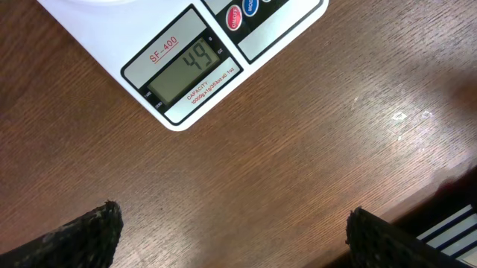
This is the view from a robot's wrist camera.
What is the distance that the fingertips are from the scale at 189,67?
a. 249 millimeters
b. 117 millimeters
b

